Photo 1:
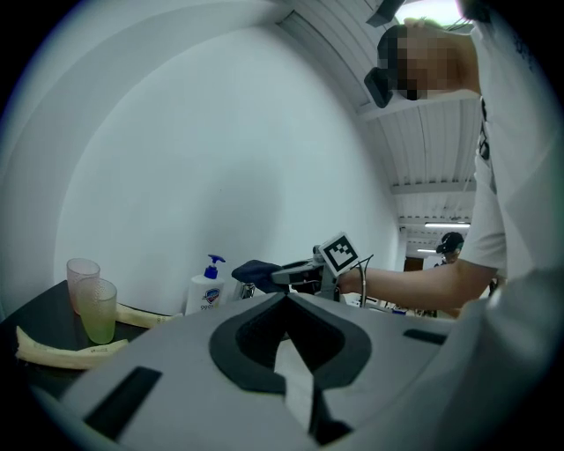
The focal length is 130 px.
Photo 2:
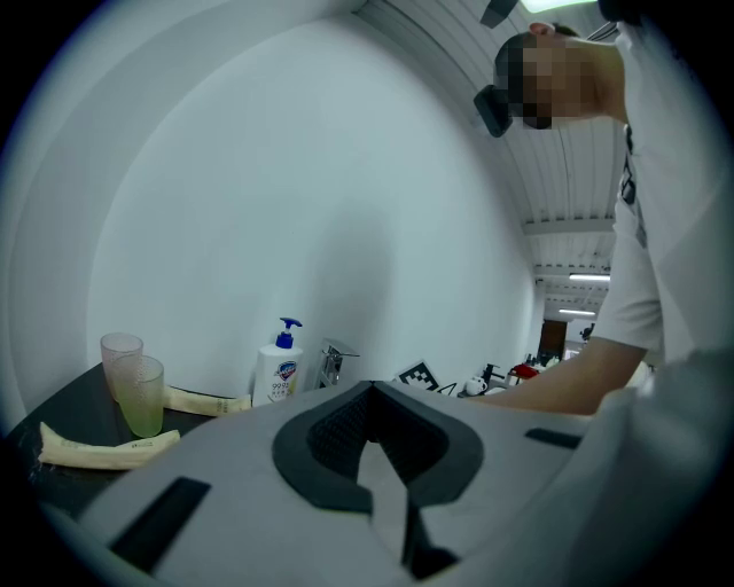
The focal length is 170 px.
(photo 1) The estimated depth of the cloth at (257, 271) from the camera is 27.8 cm.
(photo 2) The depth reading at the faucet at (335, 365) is 33.7 cm.
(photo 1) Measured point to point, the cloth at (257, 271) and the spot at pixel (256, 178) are 31.1 cm apart.
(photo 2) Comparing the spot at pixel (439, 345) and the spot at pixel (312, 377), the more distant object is the spot at pixel (439, 345).
